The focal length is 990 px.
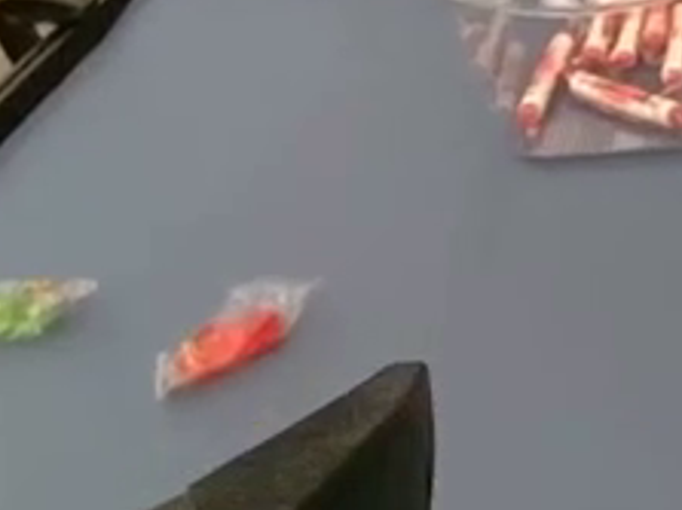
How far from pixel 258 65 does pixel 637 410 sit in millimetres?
378

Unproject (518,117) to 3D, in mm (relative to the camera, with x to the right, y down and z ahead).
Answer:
(80, -63, 446)

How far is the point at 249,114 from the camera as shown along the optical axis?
59.4 centimetres

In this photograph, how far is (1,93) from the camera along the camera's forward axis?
694 millimetres

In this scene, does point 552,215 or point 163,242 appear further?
point 163,242

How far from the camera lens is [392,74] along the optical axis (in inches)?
22.57

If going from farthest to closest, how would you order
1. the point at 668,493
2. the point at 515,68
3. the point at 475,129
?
the point at 475,129, the point at 515,68, the point at 668,493

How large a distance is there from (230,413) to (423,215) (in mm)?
125

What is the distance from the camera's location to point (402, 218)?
469mm

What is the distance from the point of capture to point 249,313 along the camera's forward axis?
1.459ft

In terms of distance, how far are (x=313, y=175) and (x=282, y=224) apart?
0.123ft

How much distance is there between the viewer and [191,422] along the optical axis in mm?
418

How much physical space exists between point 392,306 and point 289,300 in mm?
48

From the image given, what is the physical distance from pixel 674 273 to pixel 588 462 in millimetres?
94

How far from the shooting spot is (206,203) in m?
0.538

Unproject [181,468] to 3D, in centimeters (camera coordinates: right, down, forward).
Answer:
(-5.7, 8.1, 40.1)

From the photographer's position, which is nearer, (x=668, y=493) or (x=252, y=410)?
(x=668, y=493)

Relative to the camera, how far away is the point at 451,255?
438 millimetres

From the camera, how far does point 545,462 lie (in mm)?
336

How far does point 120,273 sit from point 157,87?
0.604 ft

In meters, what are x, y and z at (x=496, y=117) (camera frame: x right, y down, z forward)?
(0.079, -0.070, 0.504)

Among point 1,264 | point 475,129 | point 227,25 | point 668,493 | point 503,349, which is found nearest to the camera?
point 668,493

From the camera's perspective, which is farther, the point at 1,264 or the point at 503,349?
the point at 1,264
